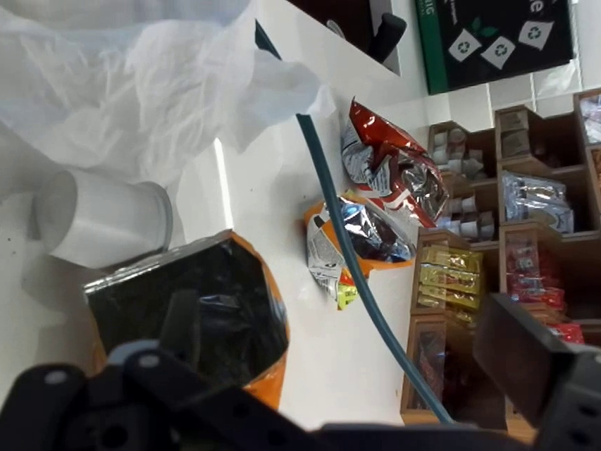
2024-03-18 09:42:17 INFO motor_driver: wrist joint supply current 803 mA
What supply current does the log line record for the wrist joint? The log records a wrist joint supply current of 803 mA.
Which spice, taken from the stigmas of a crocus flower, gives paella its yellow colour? Saffron
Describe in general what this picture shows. A gripper is held over a white counter with crumpled snack wrappers, a white cup, a plastic bag and a green cable, beside a wooden organizer full of packets and small containers.
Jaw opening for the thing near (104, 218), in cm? Around 4.0 cm across.
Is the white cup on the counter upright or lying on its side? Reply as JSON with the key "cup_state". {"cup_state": "lying on its side"}
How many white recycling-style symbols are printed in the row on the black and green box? Three
